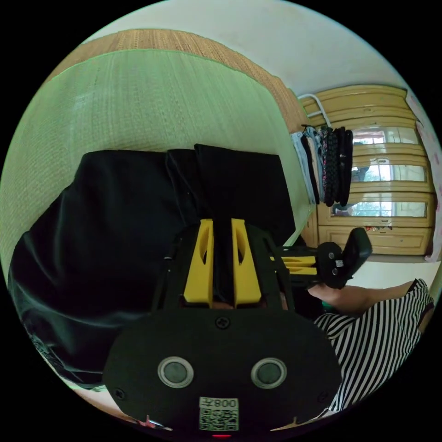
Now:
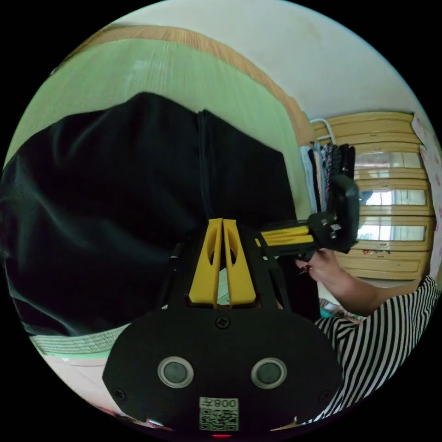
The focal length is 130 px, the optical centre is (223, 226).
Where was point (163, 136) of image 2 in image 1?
[131, 206]
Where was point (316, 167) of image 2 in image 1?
[310, 154]
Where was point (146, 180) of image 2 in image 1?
[134, 261]
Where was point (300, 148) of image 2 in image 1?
[292, 135]
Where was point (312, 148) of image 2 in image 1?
[305, 134]
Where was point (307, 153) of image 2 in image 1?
[300, 140]
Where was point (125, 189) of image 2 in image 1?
[119, 276]
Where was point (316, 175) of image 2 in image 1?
[311, 163]
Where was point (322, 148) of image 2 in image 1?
[315, 134]
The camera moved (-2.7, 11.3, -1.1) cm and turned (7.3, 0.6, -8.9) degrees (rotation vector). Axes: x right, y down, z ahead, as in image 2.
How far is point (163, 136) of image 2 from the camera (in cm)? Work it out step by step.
In image 1: (131, 206)
Lens distortion: too large to triangulate
Depth ≈ 16.1 cm
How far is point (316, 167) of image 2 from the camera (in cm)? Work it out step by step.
In image 1: (310, 154)
Lens distortion: too large to triangulate
Depth ≈ 62.4 cm
